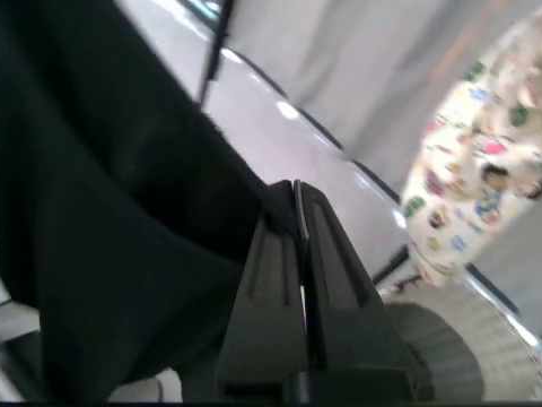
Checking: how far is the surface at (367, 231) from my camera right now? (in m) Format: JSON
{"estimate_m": 1.56}
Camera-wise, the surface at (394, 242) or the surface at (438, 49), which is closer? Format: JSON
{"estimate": "surface at (438, 49)"}
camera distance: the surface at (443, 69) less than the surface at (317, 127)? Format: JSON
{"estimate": true}
